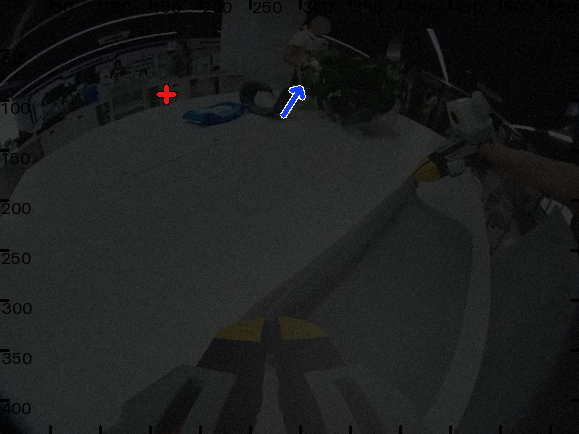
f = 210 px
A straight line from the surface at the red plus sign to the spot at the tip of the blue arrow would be 2135 mm long.
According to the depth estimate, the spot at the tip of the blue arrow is 653 mm from the camera.
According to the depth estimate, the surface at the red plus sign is 1804 mm from the camera.
